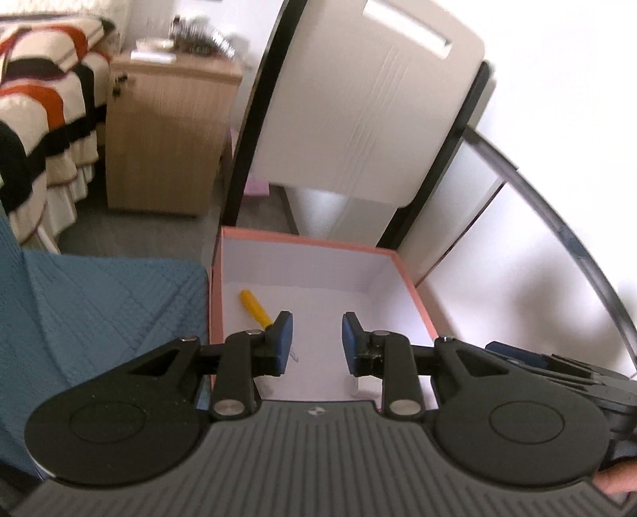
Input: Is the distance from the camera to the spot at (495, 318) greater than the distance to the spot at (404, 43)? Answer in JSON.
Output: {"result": true}
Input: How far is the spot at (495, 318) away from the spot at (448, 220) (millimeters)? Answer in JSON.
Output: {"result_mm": 185}
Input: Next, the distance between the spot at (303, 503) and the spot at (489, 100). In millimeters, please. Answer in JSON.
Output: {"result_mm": 570}
